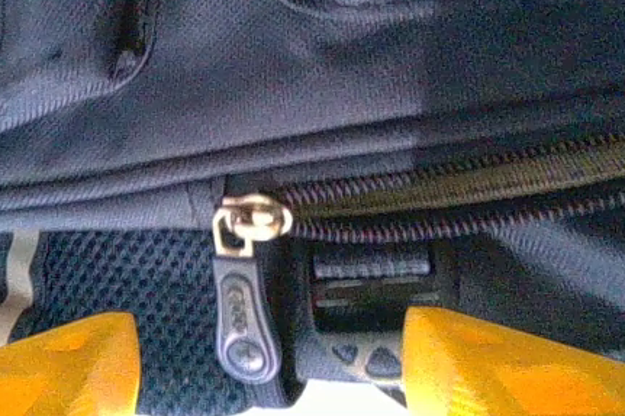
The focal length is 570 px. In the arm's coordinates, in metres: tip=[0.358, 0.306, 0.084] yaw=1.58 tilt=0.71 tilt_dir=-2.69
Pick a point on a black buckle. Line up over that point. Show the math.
Black buckle: at (371, 297)
Spot straight below the gripper: (309, 317)
Gap right in the image ≈ 0.012 m
Gap up in the image ≈ 0.004 m
Image right, in the arm's axes = (cos(yaw), sin(yaw)) = (cos(1.58), sin(1.58)) = (-0.009, 1.000)
Image up, in the arm's axes = (-sin(yaw), cos(yaw)) = (-1.000, -0.009)
Move = gap right * image right + gap up * image up = 0.012 * (-0.009, 1.000) + 0.004 * (-1.000, -0.009) = (-0.004, 0.012) m
New position = tip + move = (0.358, 0.306) + (-0.004, 0.012) = (0.354, 0.318) m
Length of the move = sqrt((-0.004)^2 + 0.012^2) = 0.013 m
Already lined up (within 0.02 m)? 0.013 < 0.02, so yes
